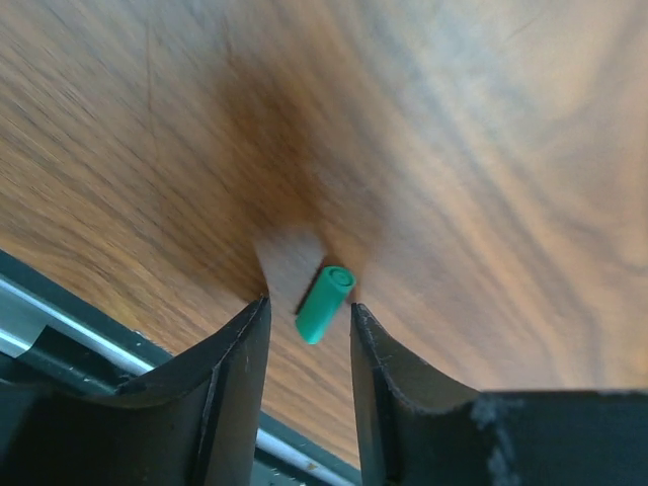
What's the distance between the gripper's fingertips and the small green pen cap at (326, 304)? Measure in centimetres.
1.1 cm away.
